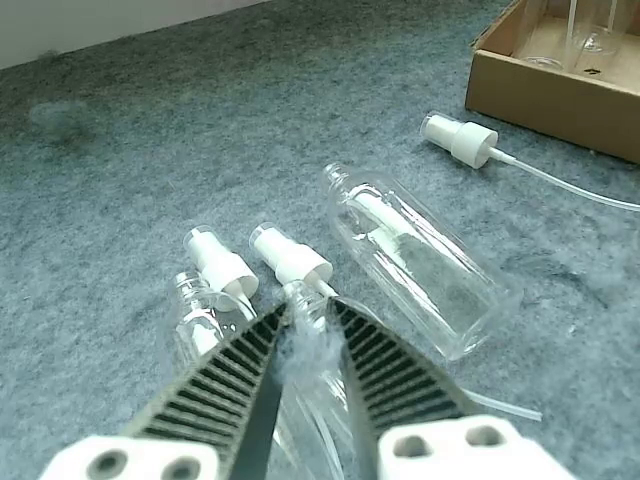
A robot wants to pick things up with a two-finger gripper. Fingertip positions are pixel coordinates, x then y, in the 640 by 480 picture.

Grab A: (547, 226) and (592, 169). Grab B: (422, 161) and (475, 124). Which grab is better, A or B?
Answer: B

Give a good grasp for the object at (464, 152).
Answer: [[474, 184], [513, 143]]

